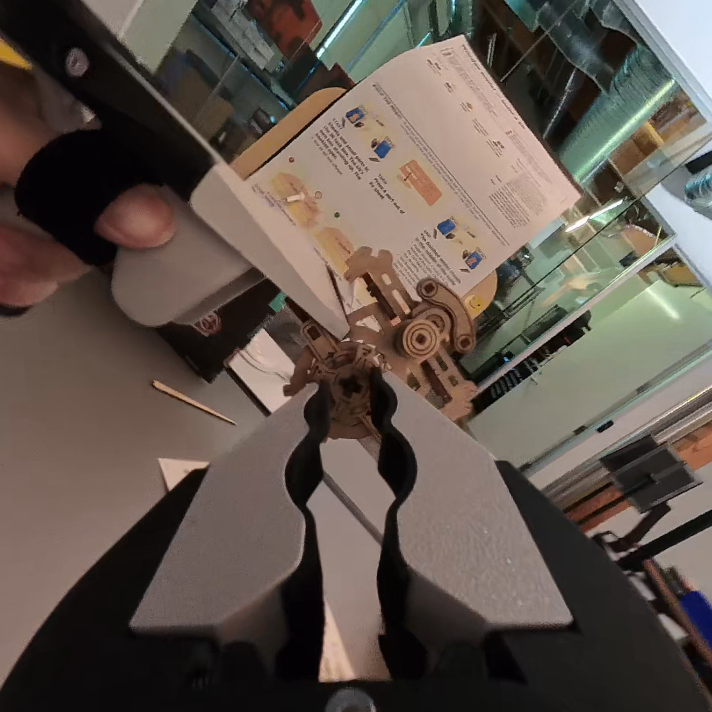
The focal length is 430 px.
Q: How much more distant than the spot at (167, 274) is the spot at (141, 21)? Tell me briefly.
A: From the camera, the spot at (141, 21) is more distant than the spot at (167, 274) by 287.1cm.
